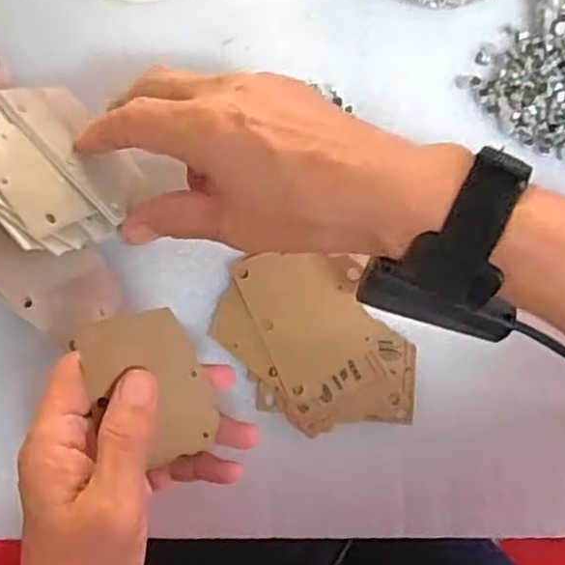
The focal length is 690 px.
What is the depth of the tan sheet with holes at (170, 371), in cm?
30.8
